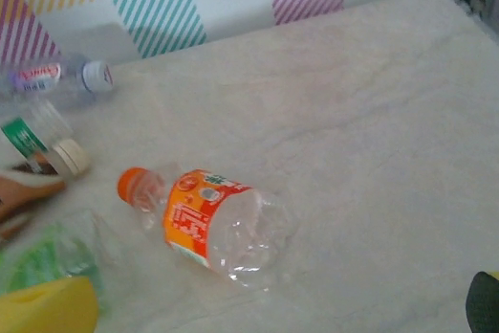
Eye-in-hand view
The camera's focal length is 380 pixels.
- the orange-capped bottle seen at (208, 223) left/right of gripper: left
- the orange-capped bottle seen at (208, 223) z distance from camera: 8.9 inches
